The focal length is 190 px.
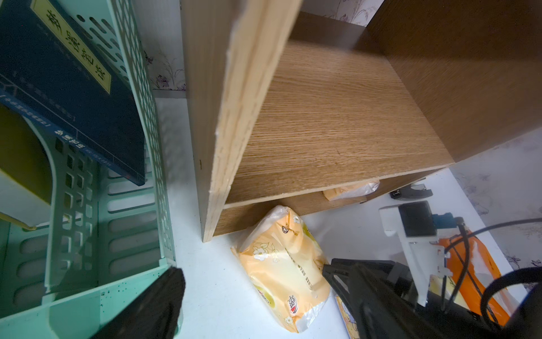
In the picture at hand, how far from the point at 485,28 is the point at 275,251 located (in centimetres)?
34.1

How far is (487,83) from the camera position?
0.704ft

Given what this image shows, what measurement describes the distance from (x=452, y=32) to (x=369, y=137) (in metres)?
0.18

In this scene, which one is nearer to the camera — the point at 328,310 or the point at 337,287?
the point at 337,287

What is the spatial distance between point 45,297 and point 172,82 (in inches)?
13.42

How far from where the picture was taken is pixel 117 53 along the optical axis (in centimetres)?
25.6

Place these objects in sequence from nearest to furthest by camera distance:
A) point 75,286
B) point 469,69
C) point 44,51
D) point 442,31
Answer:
1. point 44,51
2. point 75,286
3. point 469,69
4. point 442,31

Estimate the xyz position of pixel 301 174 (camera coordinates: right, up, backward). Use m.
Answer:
(0.028, -0.006, -0.160)

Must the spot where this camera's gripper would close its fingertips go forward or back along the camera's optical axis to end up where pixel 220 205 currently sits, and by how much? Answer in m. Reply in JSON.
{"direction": "forward", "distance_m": 0.035}

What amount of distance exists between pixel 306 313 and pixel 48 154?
0.32 metres

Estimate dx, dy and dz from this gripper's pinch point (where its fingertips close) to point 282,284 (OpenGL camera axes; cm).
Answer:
(1.8, -8.6, -13.9)

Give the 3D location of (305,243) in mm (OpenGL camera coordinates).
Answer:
(51, -98, -258)

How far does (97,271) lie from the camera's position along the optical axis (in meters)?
0.22

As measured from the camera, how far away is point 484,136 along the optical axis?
22.0 centimetres

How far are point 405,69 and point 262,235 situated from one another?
1.036 ft

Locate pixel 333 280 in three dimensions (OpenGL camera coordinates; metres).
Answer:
(0.085, -0.137, -0.246)

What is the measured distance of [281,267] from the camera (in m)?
0.24

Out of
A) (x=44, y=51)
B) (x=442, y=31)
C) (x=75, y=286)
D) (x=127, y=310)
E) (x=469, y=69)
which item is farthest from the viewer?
(x=442, y=31)

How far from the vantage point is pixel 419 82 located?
0.28 metres

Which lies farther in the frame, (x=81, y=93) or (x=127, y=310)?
(x=81, y=93)

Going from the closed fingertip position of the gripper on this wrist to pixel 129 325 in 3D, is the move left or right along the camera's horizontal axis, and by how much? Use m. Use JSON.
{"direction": "left", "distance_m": 0.044}

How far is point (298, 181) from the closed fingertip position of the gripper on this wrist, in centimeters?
7.6

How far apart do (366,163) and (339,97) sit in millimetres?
82

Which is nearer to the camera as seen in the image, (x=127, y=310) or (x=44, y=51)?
(x=127, y=310)

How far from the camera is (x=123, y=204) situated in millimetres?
262

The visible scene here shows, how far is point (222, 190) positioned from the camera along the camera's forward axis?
10.5 cm

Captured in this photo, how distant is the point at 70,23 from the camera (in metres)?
0.20
